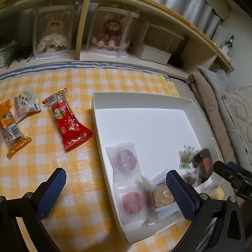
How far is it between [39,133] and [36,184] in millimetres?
96

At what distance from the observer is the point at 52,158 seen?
17.8cm

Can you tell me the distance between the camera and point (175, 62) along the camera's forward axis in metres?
0.68

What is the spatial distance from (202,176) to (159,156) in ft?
0.41

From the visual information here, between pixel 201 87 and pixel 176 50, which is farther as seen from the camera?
pixel 176 50

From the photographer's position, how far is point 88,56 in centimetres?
37.7

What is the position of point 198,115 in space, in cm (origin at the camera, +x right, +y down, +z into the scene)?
(22.2, -3.5, 32.9)

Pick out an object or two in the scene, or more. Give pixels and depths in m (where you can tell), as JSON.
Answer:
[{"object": "white packet", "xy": [25, 103], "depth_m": 0.192}, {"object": "orange bar", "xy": [8, 128]}, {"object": "white tray", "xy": [146, 105], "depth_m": 0.297}, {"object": "white box", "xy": [155, 54], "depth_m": 0.476}, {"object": "red snack packet", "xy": [66, 122], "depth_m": 0.206}]

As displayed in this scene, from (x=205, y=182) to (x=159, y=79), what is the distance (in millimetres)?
358

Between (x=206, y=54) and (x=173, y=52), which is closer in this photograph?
(x=206, y=54)

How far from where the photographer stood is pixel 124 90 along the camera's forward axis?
1.057ft

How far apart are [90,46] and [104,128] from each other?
1.145 ft

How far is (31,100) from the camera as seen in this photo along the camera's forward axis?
0.20m

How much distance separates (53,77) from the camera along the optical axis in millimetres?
262

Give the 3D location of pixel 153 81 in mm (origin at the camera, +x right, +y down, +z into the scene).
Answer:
(92, -149, 386)

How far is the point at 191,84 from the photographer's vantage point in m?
0.56

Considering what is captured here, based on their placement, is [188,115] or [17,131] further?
[188,115]

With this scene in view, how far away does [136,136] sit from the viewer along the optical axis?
0.26 meters
